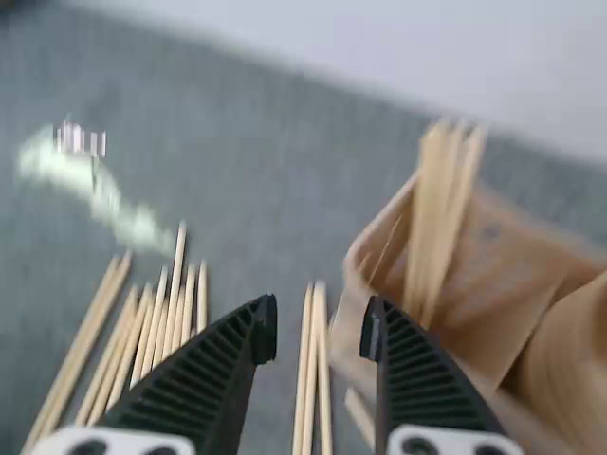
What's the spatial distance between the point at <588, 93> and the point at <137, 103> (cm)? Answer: About 39.4 centimetres
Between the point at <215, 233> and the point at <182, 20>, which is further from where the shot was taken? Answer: The point at <182, 20>
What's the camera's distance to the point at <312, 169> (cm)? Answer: About 38.2 centimetres
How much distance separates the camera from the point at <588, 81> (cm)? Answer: About 33.3 centimetres
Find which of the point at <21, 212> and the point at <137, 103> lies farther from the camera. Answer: The point at <137, 103>
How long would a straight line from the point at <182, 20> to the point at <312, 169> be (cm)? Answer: About 22.1 centimetres
